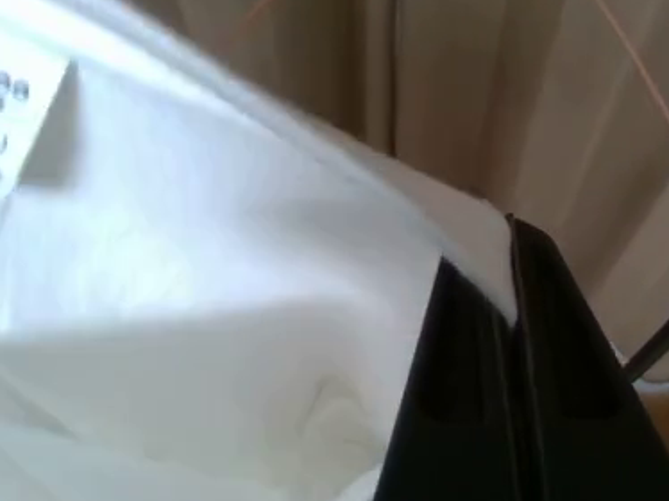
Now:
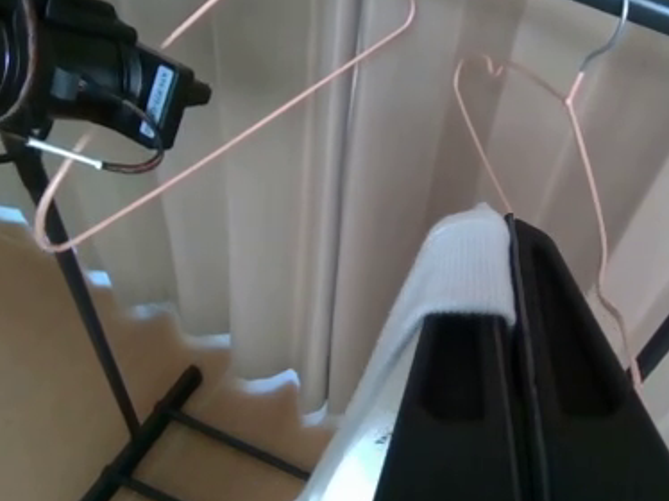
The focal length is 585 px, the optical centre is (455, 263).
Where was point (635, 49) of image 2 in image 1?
out of view
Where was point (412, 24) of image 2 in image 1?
out of view
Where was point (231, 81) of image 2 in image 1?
out of view
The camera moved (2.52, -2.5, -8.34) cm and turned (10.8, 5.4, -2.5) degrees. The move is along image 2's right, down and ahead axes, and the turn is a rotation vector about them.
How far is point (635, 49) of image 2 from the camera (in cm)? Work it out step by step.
Match in image 1: out of view, so can't triangulate
Estimated depth ≈ 63.1 cm
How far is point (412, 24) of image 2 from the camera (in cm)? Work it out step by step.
Match in image 1: out of view, so can't triangulate
Estimated depth ≈ 69.5 cm
